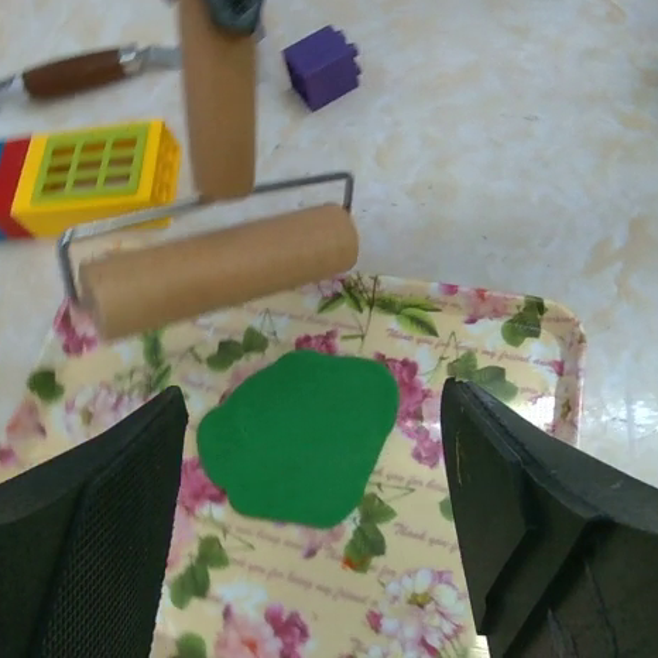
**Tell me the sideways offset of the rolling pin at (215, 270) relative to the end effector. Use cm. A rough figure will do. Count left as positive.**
4

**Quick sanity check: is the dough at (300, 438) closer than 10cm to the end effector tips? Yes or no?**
No

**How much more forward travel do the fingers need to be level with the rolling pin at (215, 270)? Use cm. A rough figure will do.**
7

